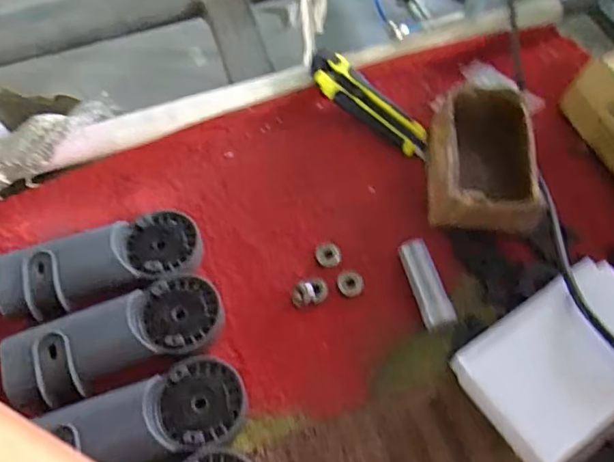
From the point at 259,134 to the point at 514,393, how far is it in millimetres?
339

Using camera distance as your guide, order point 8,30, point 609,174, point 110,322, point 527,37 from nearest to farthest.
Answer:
point 110,322, point 609,174, point 527,37, point 8,30

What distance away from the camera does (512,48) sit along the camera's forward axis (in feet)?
1.85

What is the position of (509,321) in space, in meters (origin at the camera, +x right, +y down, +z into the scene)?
(0.147, 0.066, 0.385)

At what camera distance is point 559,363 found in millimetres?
350

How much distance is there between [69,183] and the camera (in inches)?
20.67

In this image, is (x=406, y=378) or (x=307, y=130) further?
(x=307, y=130)

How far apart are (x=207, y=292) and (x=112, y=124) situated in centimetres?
20.8

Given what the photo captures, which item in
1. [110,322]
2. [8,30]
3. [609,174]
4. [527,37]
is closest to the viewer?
[110,322]

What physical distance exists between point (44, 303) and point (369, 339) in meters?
0.26

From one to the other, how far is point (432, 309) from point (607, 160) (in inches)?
8.91

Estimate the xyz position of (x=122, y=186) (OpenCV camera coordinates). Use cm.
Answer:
(-18.0, -4.3, 51.7)

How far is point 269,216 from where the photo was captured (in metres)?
0.49

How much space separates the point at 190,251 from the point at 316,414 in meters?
0.17

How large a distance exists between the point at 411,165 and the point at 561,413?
0.26m

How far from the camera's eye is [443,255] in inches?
18.37

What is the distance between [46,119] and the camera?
0.52 m

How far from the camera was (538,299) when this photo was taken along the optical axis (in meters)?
0.39

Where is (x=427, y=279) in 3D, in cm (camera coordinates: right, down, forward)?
(9.8, 4.0, 43.1)

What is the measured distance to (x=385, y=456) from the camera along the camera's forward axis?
1.272 feet

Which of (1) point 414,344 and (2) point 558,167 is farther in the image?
(2) point 558,167

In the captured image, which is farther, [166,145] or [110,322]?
[166,145]

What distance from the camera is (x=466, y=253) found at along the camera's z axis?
0.46m
